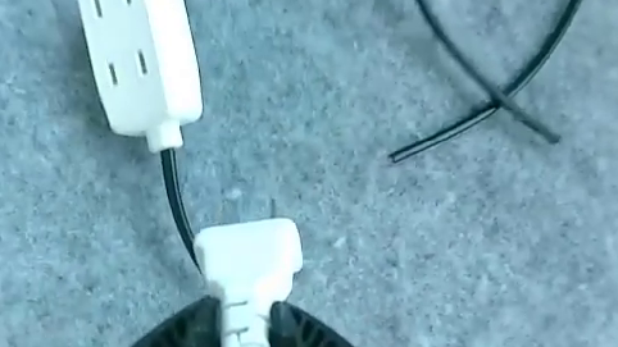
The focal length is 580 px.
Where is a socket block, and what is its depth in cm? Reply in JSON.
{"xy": [137, 48], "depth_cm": 18.4}
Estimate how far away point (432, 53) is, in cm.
21.1
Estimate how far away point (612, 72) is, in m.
0.22
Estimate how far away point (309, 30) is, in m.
0.21
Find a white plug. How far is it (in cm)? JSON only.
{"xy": [248, 265], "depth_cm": 13.1}
